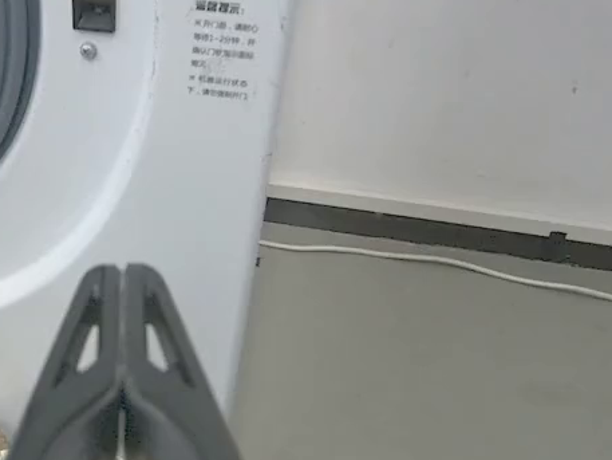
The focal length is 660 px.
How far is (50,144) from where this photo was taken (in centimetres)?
36.1

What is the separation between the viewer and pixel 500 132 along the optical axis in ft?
3.01

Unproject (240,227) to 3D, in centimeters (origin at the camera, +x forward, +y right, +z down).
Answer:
(36.3, -3.6, -0.2)

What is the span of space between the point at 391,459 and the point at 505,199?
1.334 feet

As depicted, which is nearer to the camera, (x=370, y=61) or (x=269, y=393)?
(x=269, y=393)

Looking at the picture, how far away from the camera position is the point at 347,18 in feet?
2.75

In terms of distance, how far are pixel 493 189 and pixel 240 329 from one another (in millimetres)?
628

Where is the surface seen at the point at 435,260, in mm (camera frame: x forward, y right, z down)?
(993, 169, 42)

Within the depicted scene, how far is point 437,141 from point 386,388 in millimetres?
329

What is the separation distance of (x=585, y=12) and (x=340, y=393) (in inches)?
19.65

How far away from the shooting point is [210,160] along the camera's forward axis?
13.41 inches

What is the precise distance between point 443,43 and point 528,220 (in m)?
0.27

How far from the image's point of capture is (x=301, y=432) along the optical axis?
0.72m

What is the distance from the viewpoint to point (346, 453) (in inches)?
28.12

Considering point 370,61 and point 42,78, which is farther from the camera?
point 370,61

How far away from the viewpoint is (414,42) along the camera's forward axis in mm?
856

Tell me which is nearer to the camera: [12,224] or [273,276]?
[12,224]

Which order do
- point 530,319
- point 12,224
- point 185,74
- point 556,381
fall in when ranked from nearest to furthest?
point 185,74
point 12,224
point 556,381
point 530,319

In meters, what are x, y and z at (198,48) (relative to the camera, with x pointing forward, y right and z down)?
(0.308, -0.049, -0.085)

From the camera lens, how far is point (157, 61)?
311 millimetres

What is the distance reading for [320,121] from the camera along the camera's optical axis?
2.999 feet

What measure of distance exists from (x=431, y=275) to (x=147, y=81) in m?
0.70

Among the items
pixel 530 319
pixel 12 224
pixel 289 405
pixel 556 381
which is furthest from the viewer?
pixel 530 319
